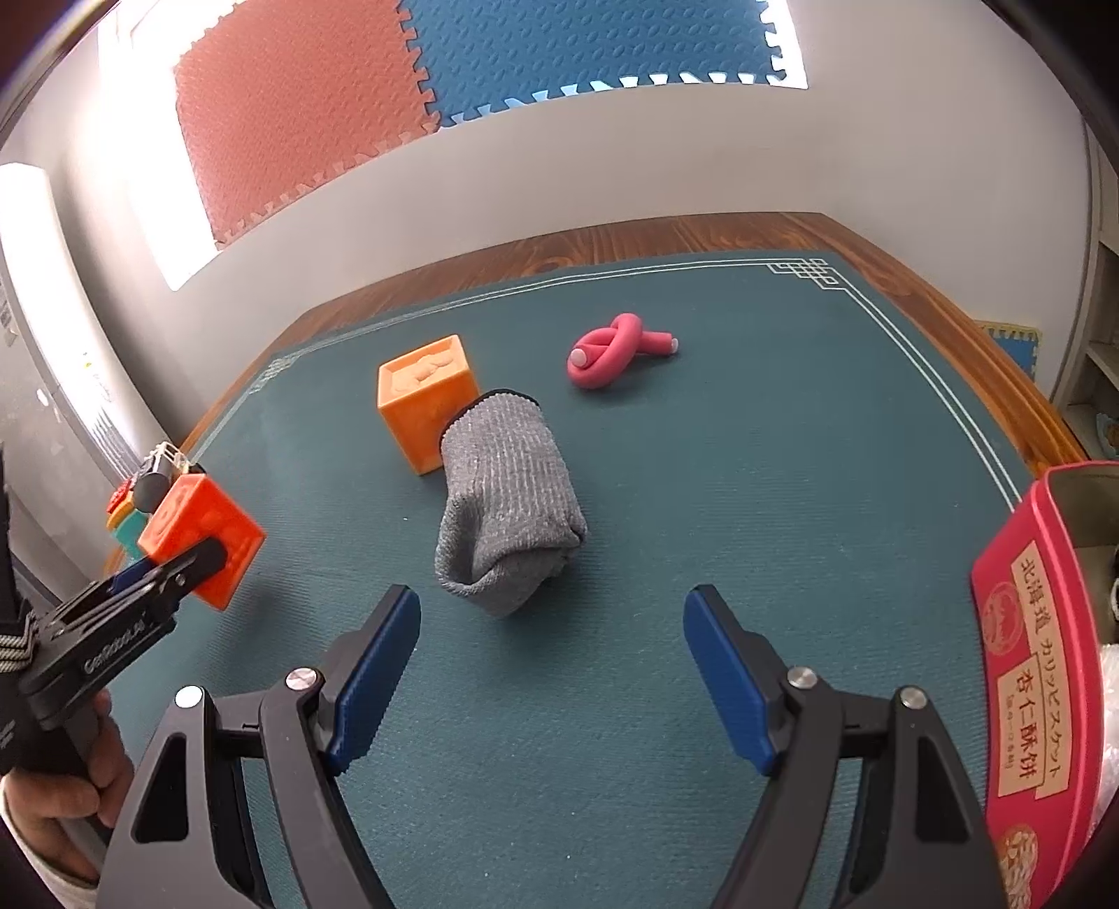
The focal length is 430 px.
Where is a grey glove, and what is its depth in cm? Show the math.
Position in the image: (510, 528)
Edge pixels: (447, 500), (579, 507)
Size in pixels = sqrt((579 - 447)**2 + (507 - 500)**2) = 132 px
True size ~ 4.8 cm
Depth = focal length * true size / size in pixels = 430 * 4.8 / 132 = 15.6 cm
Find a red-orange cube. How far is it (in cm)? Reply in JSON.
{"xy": [196, 509], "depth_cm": 16.5}
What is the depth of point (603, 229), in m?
0.570
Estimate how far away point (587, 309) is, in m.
0.364
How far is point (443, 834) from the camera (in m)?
0.113
